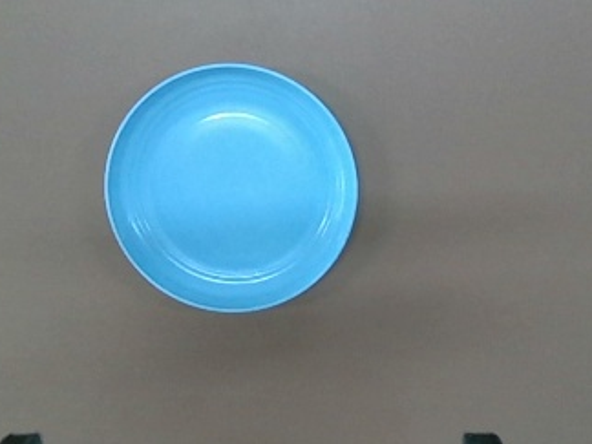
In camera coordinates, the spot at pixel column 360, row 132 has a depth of 0.567 meters.
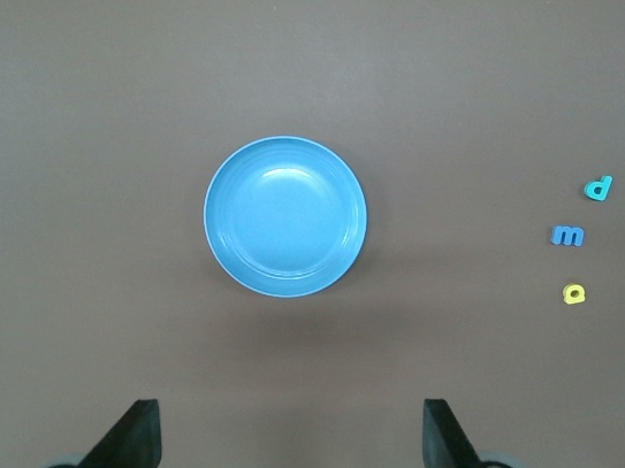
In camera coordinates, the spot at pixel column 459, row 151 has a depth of 0.545 meters.
